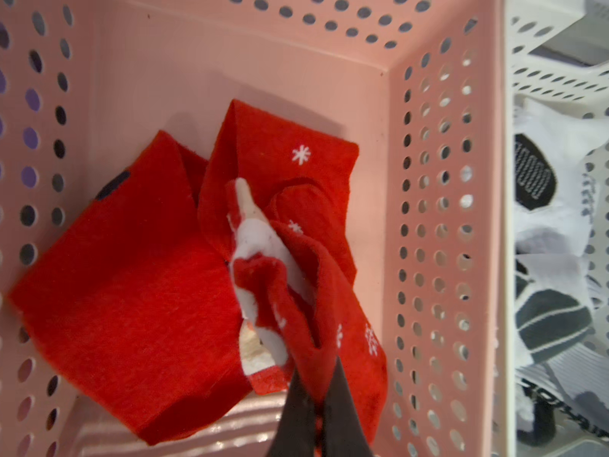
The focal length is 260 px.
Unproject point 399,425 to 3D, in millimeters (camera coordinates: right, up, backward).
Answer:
(66, -128, -178)

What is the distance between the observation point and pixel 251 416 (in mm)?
171

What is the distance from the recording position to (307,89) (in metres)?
0.178

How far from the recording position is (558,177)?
18.0cm

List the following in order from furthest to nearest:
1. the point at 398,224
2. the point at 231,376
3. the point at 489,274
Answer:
the point at 398,224 > the point at 231,376 > the point at 489,274

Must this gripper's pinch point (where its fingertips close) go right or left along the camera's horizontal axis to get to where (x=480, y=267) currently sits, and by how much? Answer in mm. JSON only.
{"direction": "right", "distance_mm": 87}

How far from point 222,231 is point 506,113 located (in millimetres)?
154

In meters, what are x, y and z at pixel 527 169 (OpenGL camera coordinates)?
(0.155, 0.038, -0.173)

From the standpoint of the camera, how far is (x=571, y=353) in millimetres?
217

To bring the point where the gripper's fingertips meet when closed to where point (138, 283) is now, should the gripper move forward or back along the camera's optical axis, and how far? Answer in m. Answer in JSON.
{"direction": "forward", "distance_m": 0.028}

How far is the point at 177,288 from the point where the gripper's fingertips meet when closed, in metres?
0.081

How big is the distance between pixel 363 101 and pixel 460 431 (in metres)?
0.201

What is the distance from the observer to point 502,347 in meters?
0.128

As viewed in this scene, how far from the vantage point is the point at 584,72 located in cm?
19.3

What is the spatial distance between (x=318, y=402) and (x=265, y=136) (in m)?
0.123

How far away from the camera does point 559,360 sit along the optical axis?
0.678 feet

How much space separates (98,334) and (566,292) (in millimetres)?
257

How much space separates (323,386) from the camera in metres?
0.071

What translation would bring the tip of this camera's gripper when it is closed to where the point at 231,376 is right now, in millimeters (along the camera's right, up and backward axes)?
(-47, -36, -65)

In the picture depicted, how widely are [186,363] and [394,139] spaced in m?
0.193

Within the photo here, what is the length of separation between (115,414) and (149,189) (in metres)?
0.105

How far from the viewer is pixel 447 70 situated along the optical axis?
5.90 inches

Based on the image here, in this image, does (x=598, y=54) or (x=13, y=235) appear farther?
(x=598, y=54)

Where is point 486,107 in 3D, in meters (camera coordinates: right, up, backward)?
(0.092, 0.057, -0.127)

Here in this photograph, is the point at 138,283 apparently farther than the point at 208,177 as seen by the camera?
No

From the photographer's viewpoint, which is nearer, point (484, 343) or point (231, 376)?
point (484, 343)

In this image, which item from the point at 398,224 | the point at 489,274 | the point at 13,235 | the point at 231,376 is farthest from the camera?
the point at 398,224
